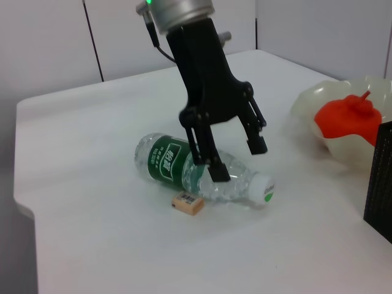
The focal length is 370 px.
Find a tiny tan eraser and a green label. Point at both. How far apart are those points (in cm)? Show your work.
Tiny tan eraser: at (188, 202), depth ≈ 42.0 cm
Green label: at (167, 160), depth ≈ 43.8 cm
Gap across the image ≈ 5.4 cm
Depth gap = 43.8 − 42.0 = 1.8 cm
Total distance = √(gap across the image² + depth gap²) = √(5.4² + 1.8²) = 5.7 cm
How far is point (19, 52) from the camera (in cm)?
77.7
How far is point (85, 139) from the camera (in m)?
0.618
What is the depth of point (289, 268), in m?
0.343
